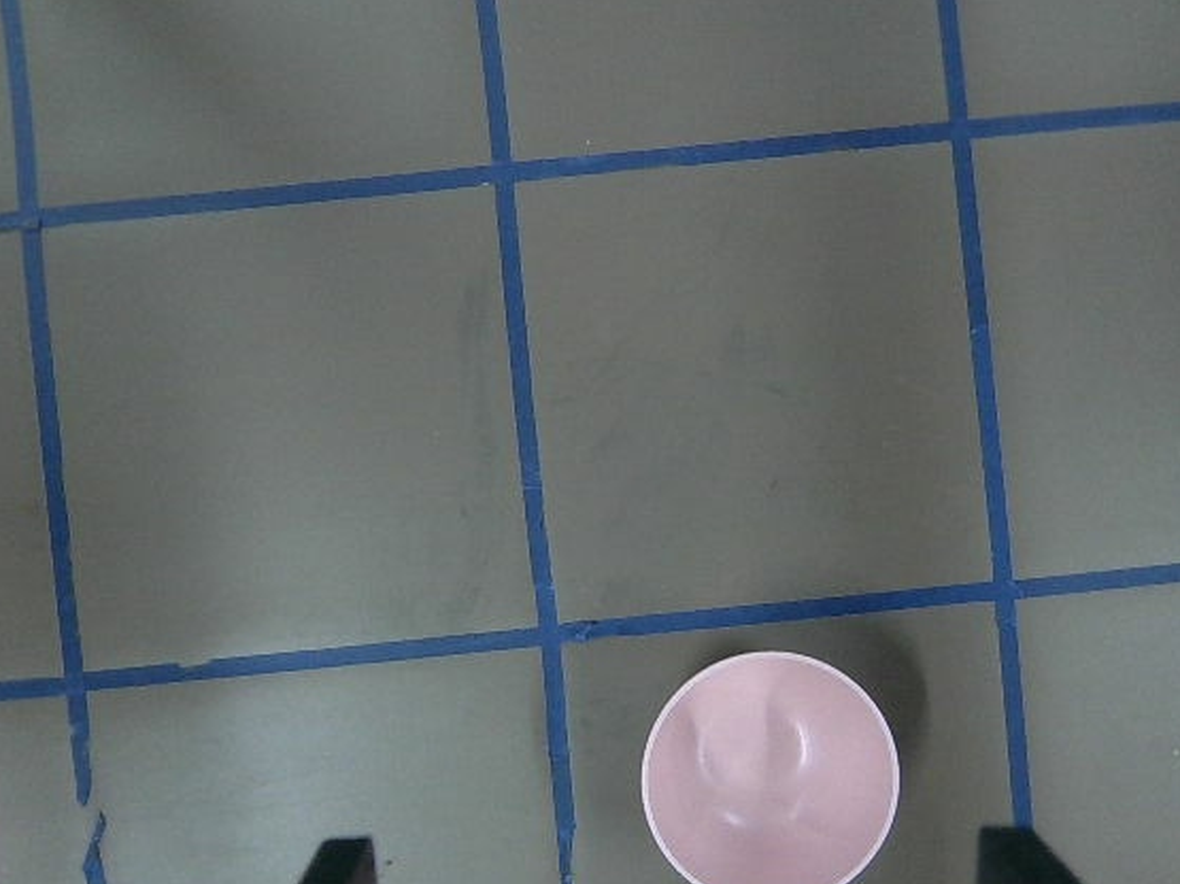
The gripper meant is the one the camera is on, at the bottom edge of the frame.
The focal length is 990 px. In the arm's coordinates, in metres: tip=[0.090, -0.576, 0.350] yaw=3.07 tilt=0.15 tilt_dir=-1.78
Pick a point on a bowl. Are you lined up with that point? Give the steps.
Bowl: pixel (770, 768)
Going straight down, the gripper lands at: (614, 644)
Gap right in the image ≈ 0.078 m
Gap up in the image ≈ -0.065 m
Image right, in the arm's axes = (cos(yaw), sin(yaw)) = (cos(3.07), sin(3.07)) = (-0.997, 0.072)
Image up, in the arm's axes = (-sin(yaw), cos(yaw)) = (-0.072, -0.997)
Move = gap right · image right + gap up · image up = 0.078 · (-0.997, 0.072) + (-0.065) · (-0.072, -0.997) = (-0.073, 0.070) m
New position = tip + move = (0.090, -0.576) + (-0.073, 0.070) = (0.017, -0.506) m
Distance to move = √((-0.073)² + 0.070²) = 0.101 m
Lined up (within 0.02 m)? 0.101 ≥ 0.02, so no
